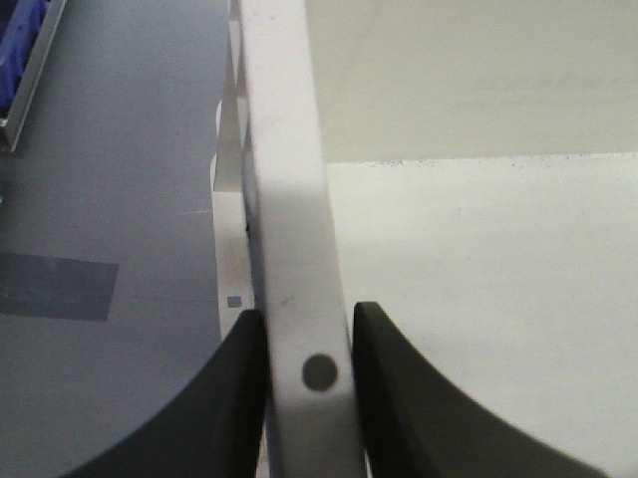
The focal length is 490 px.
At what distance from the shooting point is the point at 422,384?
0.270 feet

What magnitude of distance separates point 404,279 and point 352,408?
1.132ft

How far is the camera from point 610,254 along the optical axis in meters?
0.59

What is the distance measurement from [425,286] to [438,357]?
0.273 feet

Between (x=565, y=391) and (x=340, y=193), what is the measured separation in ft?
0.90

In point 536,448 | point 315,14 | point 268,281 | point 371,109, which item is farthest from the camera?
point 371,109

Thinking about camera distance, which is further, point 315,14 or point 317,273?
point 315,14

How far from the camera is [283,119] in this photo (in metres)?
0.10

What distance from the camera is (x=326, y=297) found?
0.10 metres

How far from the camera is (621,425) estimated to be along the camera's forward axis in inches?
17.36

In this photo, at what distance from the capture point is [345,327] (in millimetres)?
94

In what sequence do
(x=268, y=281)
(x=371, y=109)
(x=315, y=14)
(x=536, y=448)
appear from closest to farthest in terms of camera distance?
(x=536, y=448) < (x=268, y=281) < (x=315, y=14) < (x=371, y=109)

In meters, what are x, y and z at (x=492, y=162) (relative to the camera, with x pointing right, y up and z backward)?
(0.208, 0.061, -0.556)

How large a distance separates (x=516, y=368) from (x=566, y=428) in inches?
2.28

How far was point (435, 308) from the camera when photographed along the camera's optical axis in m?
0.41

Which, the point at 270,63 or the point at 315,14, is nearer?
the point at 270,63

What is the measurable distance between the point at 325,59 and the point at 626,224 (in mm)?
588

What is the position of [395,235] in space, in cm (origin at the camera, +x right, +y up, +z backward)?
(9.1, -1.9, -50.7)

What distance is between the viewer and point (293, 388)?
0.09 meters

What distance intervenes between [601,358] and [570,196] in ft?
0.77

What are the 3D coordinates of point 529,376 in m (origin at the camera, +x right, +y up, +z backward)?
(0.178, -0.128, -0.397)

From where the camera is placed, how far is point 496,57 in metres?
0.24

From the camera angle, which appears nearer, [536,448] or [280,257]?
[536,448]
